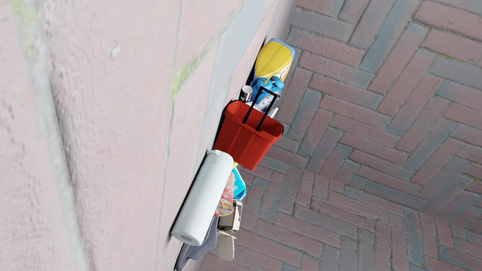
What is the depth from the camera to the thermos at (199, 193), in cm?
72.9
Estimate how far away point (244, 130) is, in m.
0.760
